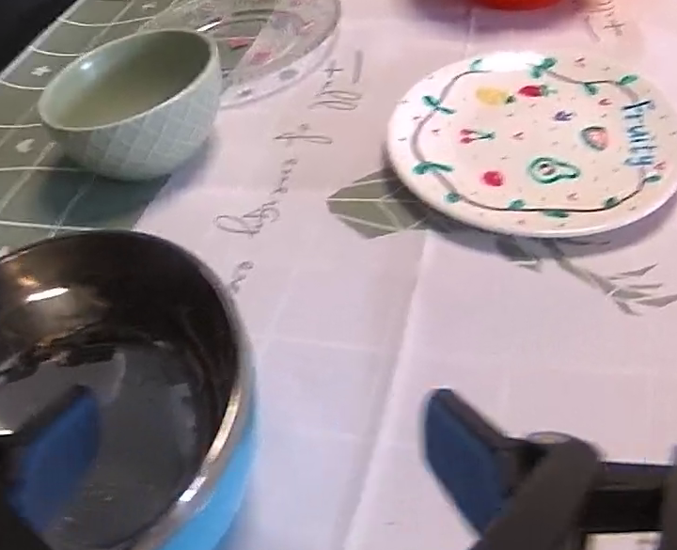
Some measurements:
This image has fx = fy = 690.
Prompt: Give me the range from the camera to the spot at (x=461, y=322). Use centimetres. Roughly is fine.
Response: 26 cm

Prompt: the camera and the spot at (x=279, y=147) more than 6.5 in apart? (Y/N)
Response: Y

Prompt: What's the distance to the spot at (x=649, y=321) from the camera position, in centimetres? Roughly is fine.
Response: 25 cm

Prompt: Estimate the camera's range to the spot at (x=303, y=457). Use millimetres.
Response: 236 mm

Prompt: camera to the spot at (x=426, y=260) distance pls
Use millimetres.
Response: 287 mm

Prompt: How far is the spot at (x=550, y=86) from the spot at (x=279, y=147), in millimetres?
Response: 147 mm

